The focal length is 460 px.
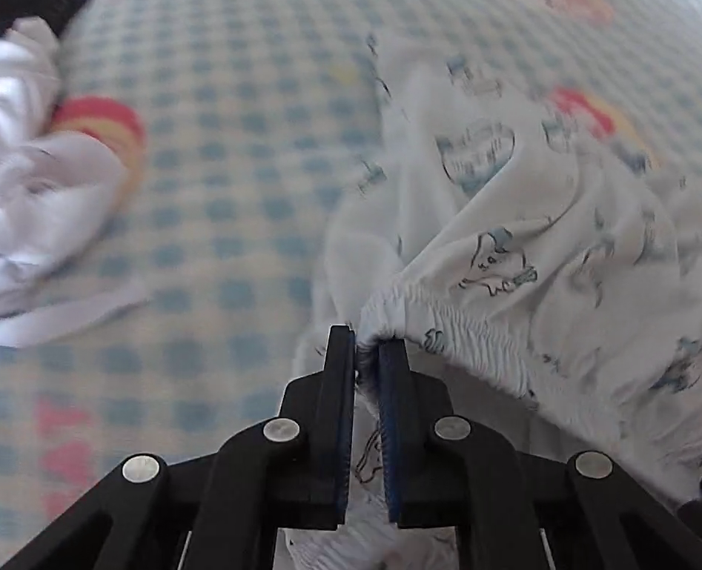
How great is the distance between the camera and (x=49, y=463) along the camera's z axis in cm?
15.2

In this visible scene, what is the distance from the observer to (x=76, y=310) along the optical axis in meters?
0.196

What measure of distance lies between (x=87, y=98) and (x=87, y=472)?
0.884ft

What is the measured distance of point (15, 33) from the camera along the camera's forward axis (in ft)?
0.908

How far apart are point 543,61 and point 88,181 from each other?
38.1cm

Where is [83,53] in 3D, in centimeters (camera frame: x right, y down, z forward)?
(-23.7, -19.2, 31.0)

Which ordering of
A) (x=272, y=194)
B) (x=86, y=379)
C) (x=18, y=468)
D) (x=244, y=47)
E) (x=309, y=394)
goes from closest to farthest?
(x=309, y=394) → (x=18, y=468) → (x=86, y=379) → (x=272, y=194) → (x=244, y=47)

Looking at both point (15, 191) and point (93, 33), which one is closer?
point (15, 191)

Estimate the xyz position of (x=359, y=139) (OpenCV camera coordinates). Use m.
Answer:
(0.005, -0.093, 0.283)

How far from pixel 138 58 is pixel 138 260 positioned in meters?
0.201

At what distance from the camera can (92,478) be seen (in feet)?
0.508

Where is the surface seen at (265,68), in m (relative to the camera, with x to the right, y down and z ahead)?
(-0.066, -0.160, 0.309)

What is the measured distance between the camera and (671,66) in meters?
0.353

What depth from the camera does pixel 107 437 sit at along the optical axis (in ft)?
0.549

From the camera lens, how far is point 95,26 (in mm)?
332

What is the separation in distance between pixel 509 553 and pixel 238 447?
4.8 centimetres

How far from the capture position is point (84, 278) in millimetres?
211

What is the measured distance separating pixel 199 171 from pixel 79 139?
0.256 feet

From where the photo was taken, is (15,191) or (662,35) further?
(662,35)

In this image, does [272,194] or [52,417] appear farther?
[272,194]

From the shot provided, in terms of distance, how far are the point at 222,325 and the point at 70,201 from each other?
4.11 inches

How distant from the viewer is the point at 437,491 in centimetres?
7.1

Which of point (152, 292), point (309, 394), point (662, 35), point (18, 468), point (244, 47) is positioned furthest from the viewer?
point (662, 35)
